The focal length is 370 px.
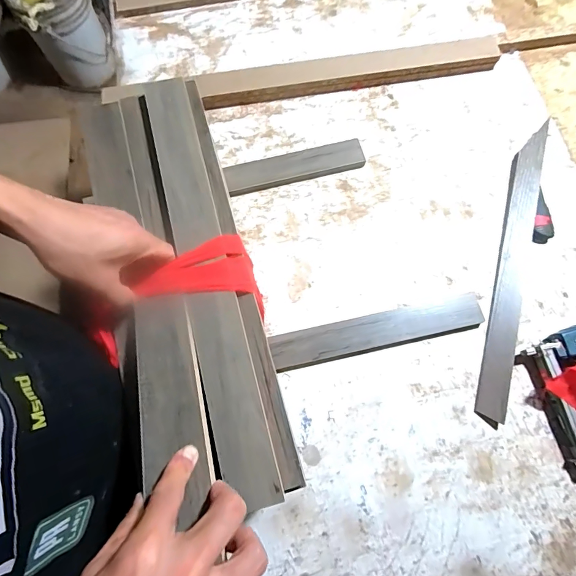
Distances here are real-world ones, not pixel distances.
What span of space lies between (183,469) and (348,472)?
0.330 meters

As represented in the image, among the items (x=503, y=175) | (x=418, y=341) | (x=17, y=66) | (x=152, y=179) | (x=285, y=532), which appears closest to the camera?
(x=152, y=179)

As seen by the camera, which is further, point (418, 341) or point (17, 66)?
point (17, 66)

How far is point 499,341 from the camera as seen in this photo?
0.579 meters

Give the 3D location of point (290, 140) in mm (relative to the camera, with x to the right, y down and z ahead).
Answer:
(5, -277, 697)

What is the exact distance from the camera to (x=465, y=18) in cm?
77.4

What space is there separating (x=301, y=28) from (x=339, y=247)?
0.499 metres

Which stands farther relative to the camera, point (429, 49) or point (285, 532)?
point (429, 49)

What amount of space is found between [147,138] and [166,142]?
0.108ft

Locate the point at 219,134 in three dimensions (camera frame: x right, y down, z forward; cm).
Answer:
(-12.9, -28.7, 69.8)

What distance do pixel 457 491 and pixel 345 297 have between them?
0.314 meters

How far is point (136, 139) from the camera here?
461 millimetres

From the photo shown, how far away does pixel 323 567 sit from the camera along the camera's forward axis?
493 mm

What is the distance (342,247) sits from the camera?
0.633m

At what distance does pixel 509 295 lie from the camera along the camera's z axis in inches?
23.75

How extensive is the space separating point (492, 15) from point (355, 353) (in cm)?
77.0

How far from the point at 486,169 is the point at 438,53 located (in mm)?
244

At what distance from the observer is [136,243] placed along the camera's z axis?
0.341 metres

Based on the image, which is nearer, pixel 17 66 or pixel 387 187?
pixel 387 187

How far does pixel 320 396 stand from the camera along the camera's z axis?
0.560 metres

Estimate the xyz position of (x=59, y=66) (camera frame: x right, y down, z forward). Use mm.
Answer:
(-985, -953, 1604)

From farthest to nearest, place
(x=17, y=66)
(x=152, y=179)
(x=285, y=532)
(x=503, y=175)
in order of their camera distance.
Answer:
(x=17, y=66) > (x=503, y=175) > (x=285, y=532) > (x=152, y=179)

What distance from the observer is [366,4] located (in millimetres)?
799
